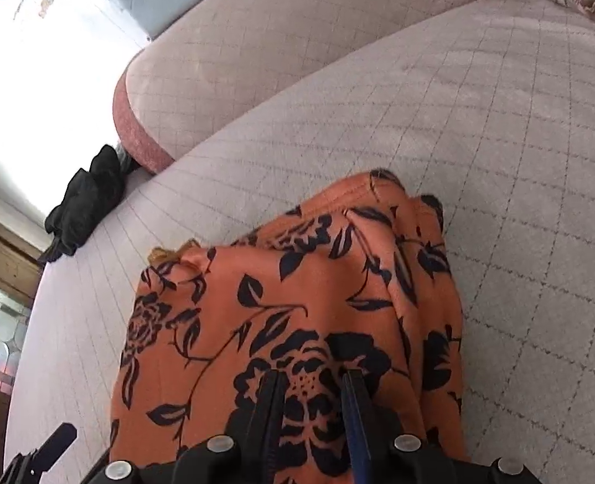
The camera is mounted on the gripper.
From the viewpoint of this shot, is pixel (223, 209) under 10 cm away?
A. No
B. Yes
A
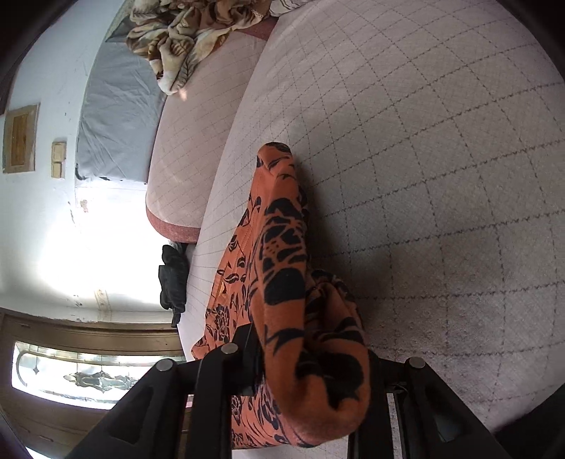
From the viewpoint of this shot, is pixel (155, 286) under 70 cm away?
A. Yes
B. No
B
